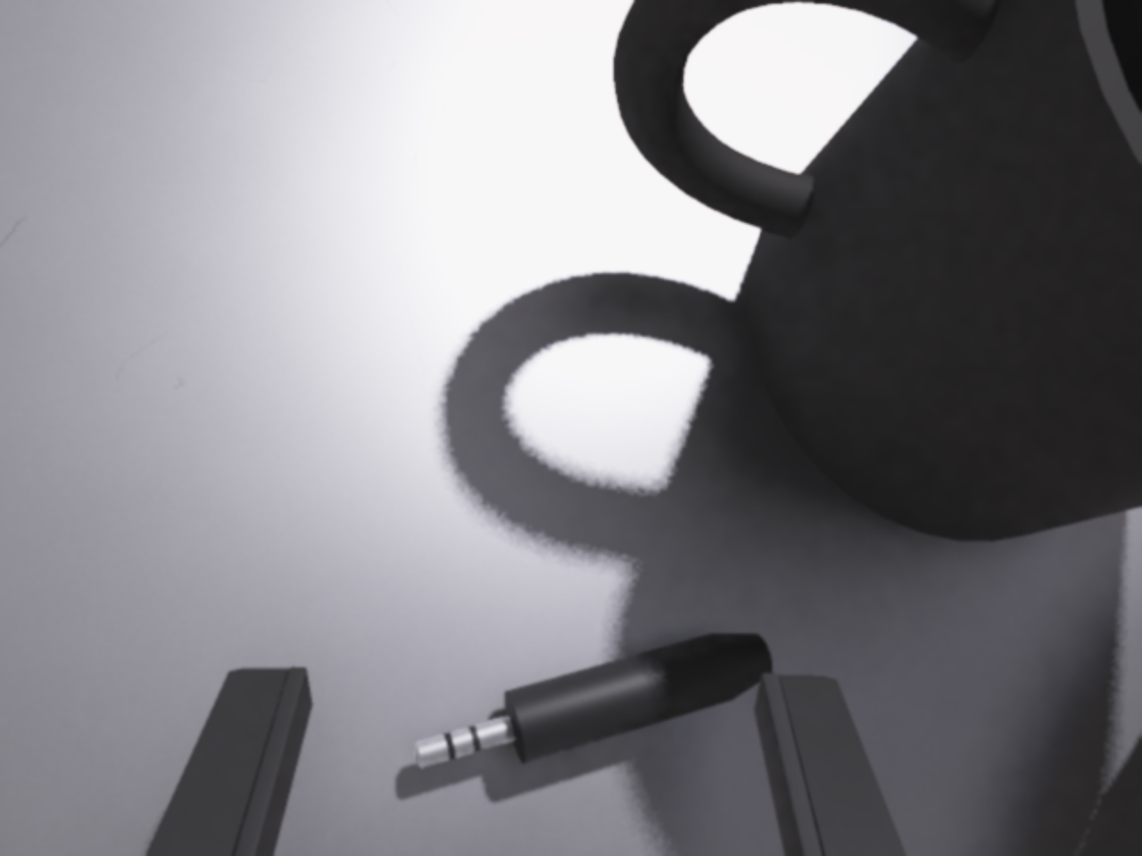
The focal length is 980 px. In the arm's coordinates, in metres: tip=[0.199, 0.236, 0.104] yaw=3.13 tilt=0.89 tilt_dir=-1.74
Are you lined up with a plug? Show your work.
Plug: pixel (612, 698)
Spot straight below the gripper: (502, 689)
Error right in the picture ≈ 0.014 m
Error up in the picture ≈ -0.001 m
Picture right, in the arm's axes = (cos(yaw), sin(yaw)) = (cos(3.13), sin(3.13)) = (-1.000, 0.012)
Picture up, in the arm's axes = (-sin(yaw), cos(yaw)) = (-0.012, -1.000)
Move = error right × picture right + error up × picture up = 0.014 × (-1.000, 0.012) + (-0.001) × (-0.012, -1.000) = (-0.014, 0.001) m
Target = tip + move = (0.199, 0.236) + (-0.014, 0.001) = (0.185, 0.237) m
Distance to move = √((-0.014)² + 0.001²) = 0.014 m
Lined up (within 0.02 m)? 0.014 < 0.02, so yes
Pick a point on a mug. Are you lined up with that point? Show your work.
Mug: pixel (941, 255)
Spot straight below the gripper: (502, 689)
Error right in the picture ≈ 0.043 m
Error up in the picture ≈ 0.051 m
Picture right, in the arm's axes = (cos(yaw), sin(yaw)) = (cos(3.13), sin(3.13)) = (-1.000, 0.012)
Picture up, in the arm's axes = (-sin(yaw), cos(yaw)) = (-0.012, -1.000)
Move = error right × picture right + error up × picture up = 0.043 × (-1.000, 0.012) + 0.051 × (-0.012, -1.000) = (-0.044, -0.050) m
Target = tip + move = (0.199, 0.236) + (-0.044, -0.050) = (0.155, 0.186) m
Distance to move = √((-0.044)² + (-0.050)²) = 0.067 m
Lined up (within 0.02 m)? 0.067 ≥ 0.02, so no
